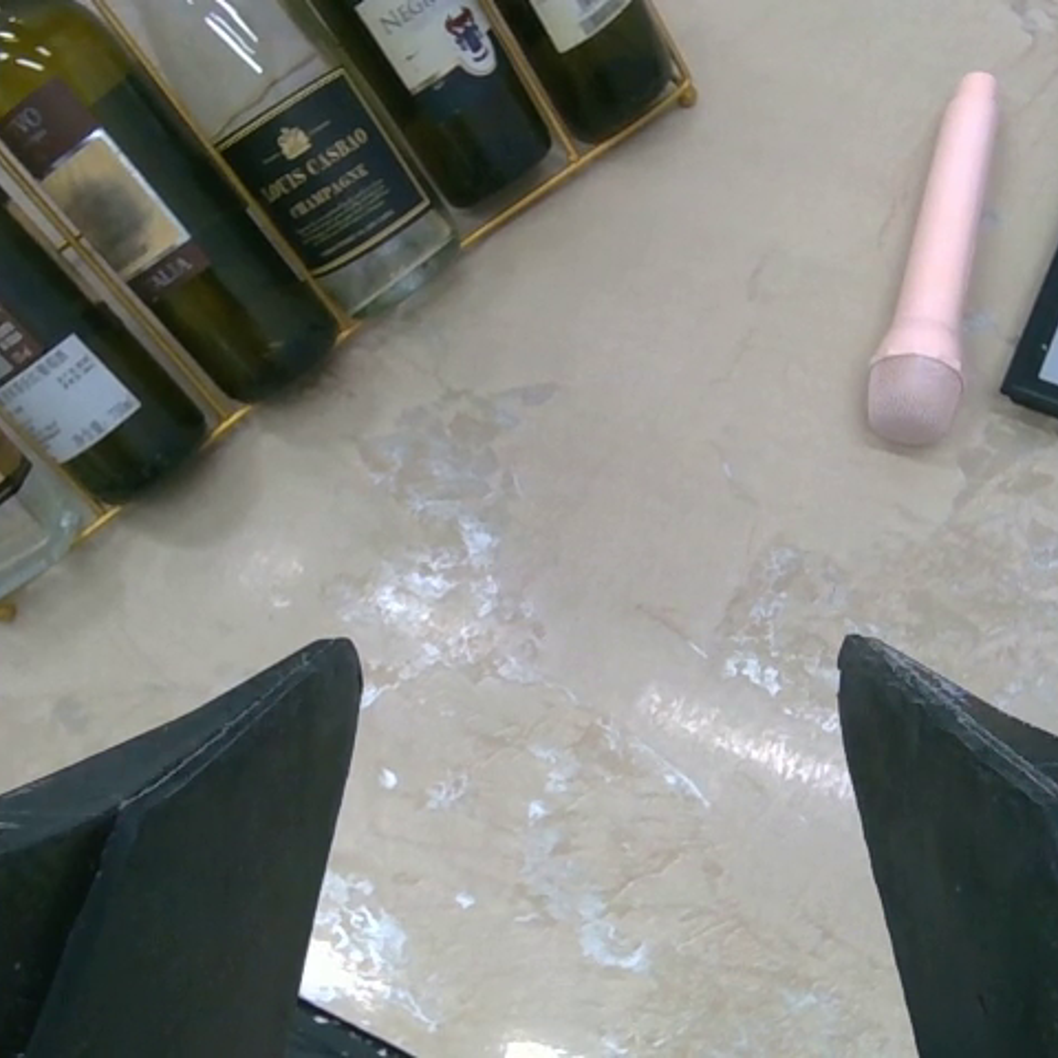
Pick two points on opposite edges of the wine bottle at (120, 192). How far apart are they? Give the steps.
Real size ≈ 7.1 cm
Opposite edges: (80, 227), (192, 134)
Size in the image = √((192 − 80)² + (227 − 134)²) = 146 px
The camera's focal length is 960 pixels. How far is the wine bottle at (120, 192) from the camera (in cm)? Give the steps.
Depth = focal length × real size / size in the image = 960 × 7.1 / 146 = 46.7 cm
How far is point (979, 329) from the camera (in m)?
0.522
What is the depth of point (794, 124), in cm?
58.1
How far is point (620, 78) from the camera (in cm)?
54.2
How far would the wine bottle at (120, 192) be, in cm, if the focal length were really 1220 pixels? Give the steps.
Depth = focal length × real size / size in the image = 1220 × 7.1 / 146 = 59.3 cm
